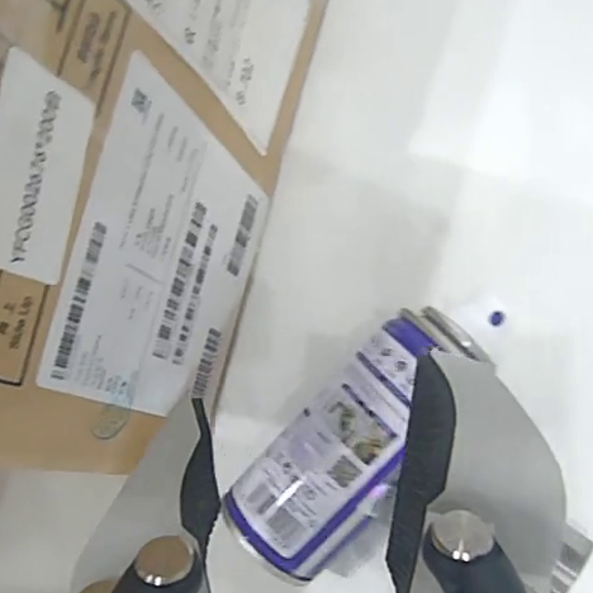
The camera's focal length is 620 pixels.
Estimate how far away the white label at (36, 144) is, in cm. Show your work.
Actual span ≈ 5.0 cm
Edge pixels: (8, 270), (53, 73)
Apparent span = √((53 − 8)² + (270 − 73)²) = 202 px
Distance = focal length × actual span ÷ apparent span = 620 × 5.0 ÷ 202 = 15.3 cm
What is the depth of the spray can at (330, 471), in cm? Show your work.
Actual span ≈ 9.7 cm
Edge pixels: (255, 553), (463, 328)
Apparent span = √((463 − 255)² + (553 − 328)²) = 306 px
Distance = focal length × actual span ÷ apparent span = 620 × 9.7 ÷ 306 = 19.7 cm
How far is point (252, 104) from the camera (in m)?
0.235
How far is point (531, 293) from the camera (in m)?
0.224
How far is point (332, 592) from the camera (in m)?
0.232
